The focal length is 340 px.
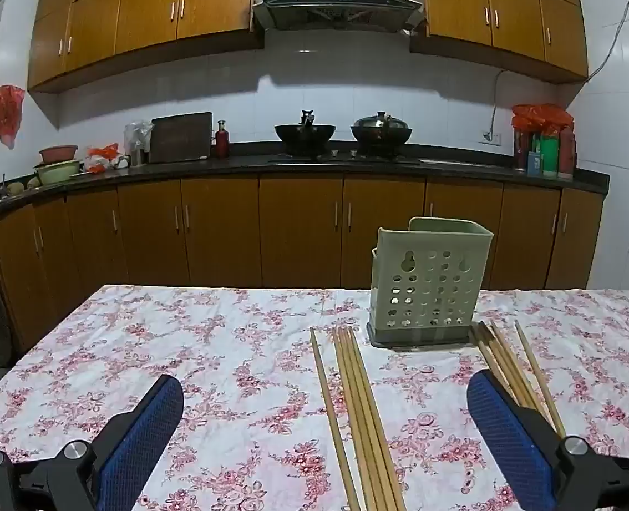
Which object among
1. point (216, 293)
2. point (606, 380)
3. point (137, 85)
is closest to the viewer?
point (606, 380)

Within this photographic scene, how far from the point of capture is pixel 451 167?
1.530m

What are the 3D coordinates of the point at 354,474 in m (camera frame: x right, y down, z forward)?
(0.030, 0.167, 0.223)

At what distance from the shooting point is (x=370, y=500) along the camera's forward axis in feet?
0.647

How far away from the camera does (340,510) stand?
0.191 m

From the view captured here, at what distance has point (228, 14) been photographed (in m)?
1.429

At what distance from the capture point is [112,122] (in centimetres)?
196.1

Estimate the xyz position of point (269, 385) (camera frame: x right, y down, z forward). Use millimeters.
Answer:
(-47, 132, 328)

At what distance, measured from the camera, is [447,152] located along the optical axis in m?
1.986

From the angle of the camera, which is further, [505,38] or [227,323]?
[505,38]

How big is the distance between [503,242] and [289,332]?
1.533 m

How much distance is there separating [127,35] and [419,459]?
2.213m

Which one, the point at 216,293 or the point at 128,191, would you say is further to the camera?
the point at 128,191

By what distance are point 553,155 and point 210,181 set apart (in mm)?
2015

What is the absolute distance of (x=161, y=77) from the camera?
188.2cm

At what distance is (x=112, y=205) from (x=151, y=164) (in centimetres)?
45.3

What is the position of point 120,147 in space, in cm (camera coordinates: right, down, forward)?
(-134.1, -76.1, 201.9)

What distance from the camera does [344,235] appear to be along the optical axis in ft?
5.212

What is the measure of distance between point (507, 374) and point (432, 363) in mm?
91

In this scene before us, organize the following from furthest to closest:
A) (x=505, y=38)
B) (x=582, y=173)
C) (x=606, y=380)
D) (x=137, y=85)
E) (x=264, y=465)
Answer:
(x=137, y=85) → (x=582, y=173) → (x=505, y=38) → (x=606, y=380) → (x=264, y=465)

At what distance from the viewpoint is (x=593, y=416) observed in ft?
0.777

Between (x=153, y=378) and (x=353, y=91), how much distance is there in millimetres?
1982

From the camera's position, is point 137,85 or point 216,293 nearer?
point 216,293
